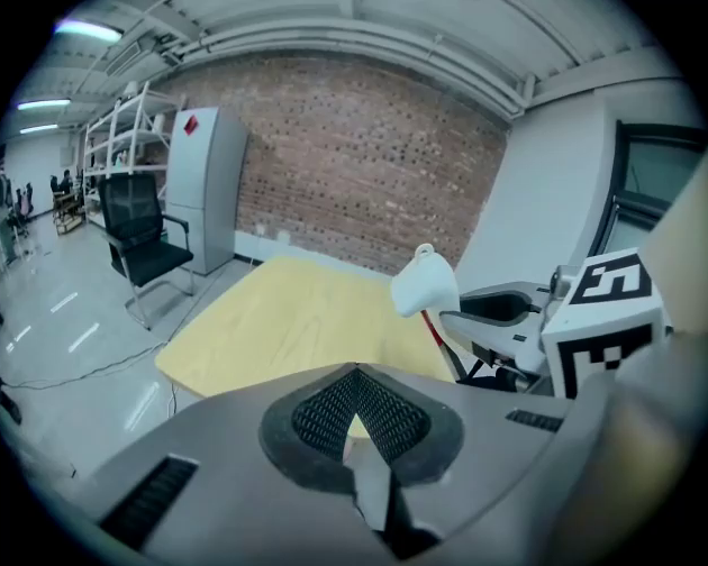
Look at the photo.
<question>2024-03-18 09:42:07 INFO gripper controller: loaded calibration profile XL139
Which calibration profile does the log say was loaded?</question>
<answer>XL139</answer>
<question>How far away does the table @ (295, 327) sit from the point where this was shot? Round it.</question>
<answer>35 cm, roughly.</answer>
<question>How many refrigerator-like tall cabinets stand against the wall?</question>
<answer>There is one.</answer>
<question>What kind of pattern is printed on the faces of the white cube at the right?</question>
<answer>Black-and-white square marker patterns</answer>
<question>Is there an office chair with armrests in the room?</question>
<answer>Yes, there is.</answer>
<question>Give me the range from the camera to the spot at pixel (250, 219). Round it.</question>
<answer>Close to 159 cm.</answer>
